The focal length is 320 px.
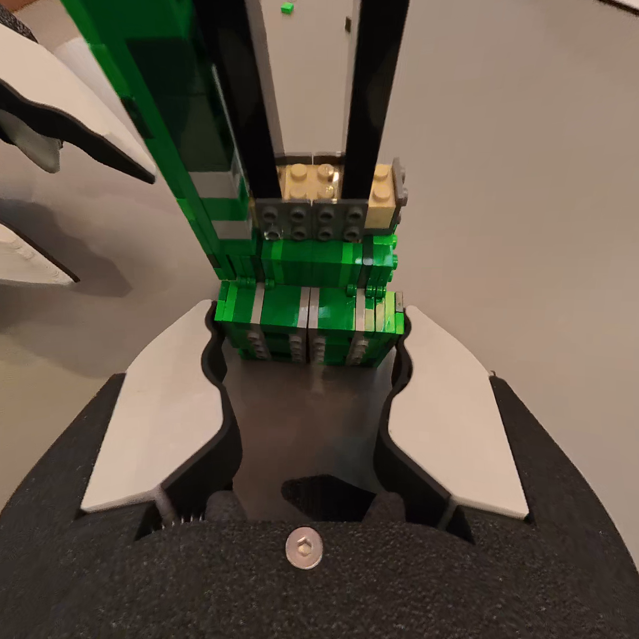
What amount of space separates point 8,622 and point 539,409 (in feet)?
0.59

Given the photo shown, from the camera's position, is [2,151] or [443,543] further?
[2,151]

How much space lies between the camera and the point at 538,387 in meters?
0.15

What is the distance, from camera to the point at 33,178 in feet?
0.63

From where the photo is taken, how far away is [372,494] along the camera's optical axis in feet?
0.44

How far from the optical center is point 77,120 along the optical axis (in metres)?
0.12

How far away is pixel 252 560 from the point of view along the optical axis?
4.6 centimetres

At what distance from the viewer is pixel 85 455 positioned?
0.06 meters

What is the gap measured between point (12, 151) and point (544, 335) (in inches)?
13.12

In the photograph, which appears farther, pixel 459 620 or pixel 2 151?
pixel 2 151

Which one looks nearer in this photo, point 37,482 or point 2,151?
point 37,482

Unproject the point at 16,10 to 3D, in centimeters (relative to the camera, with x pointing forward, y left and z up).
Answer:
(25.8, 24.9, 25.1)

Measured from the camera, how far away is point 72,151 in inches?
7.96

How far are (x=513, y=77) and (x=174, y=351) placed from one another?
296 mm

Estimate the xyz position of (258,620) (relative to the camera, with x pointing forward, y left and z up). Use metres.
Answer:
(0.041, 0.008, -0.040)

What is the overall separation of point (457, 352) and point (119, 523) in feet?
0.30

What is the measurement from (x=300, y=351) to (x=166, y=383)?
60 mm

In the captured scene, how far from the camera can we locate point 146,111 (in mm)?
60

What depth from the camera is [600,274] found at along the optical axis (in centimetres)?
17.9

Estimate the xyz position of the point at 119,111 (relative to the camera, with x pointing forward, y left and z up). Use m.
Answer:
(0.217, 0.137, 0.141)

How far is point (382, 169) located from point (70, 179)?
7.97 inches
